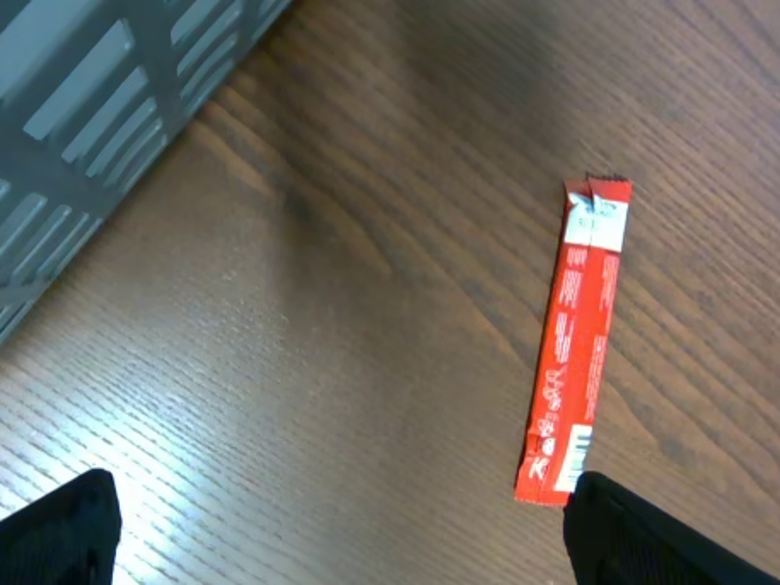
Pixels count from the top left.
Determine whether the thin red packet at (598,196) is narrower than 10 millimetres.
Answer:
nope
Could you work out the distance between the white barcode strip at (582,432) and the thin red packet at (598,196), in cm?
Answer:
11 centimetres
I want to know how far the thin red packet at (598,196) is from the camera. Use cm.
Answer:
26 centimetres
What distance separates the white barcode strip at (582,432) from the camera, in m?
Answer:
0.26 metres
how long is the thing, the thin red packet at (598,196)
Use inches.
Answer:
6 inches
